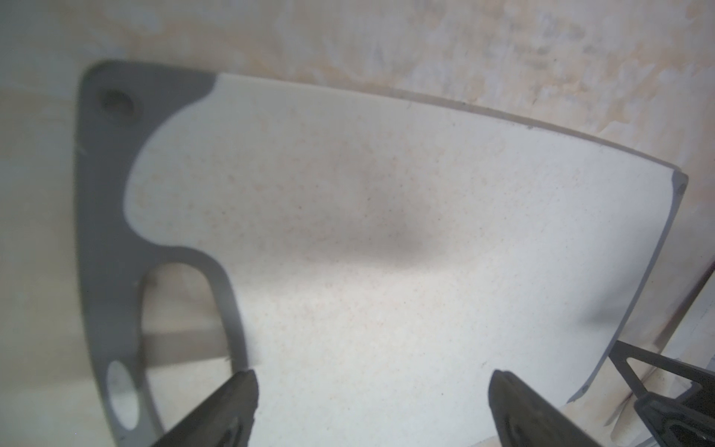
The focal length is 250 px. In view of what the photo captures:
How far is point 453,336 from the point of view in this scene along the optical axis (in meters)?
0.144

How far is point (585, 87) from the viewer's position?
0.122 m

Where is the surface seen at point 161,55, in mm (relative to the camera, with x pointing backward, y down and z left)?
(-65, -43, 53)

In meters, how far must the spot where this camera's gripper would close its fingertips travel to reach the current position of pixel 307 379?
0.036

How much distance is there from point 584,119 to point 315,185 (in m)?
0.142

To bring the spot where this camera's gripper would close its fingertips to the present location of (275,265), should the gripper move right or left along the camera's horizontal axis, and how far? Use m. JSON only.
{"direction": "left", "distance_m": 0.033}

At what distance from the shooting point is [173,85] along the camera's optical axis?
68mm

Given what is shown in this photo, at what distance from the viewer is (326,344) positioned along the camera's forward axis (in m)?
0.113

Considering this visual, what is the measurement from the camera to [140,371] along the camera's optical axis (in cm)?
8.8

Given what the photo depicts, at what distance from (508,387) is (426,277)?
5.2cm

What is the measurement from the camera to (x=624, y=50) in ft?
0.406

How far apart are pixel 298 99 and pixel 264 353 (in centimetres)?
9.2

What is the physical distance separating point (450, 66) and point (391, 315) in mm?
102

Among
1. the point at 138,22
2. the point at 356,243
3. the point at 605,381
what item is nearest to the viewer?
the point at 138,22

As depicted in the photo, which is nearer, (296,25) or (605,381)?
(296,25)

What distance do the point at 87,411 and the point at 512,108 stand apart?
196 millimetres

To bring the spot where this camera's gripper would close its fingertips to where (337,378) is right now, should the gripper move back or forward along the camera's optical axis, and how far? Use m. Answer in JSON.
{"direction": "forward", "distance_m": 0.027}

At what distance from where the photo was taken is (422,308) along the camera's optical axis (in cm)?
12.8

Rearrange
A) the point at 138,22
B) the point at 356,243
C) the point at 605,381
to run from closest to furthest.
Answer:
1. the point at 138,22
2. the point at 356,243
3. the point at 605,381

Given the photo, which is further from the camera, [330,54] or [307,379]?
[307,379]

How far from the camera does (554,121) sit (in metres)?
0.122

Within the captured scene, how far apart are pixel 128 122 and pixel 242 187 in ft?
0.101

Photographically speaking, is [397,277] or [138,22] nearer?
[138,22]

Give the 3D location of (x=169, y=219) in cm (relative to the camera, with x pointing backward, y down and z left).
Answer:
(-7.7, -0.4, 6.0)

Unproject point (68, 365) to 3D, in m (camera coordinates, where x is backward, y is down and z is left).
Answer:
(-0.080, 0.040, 0.094)

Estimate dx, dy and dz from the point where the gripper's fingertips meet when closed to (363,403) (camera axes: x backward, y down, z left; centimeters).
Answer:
(-3.9, 3.6, 0.0)

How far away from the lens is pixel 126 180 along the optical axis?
0.070m
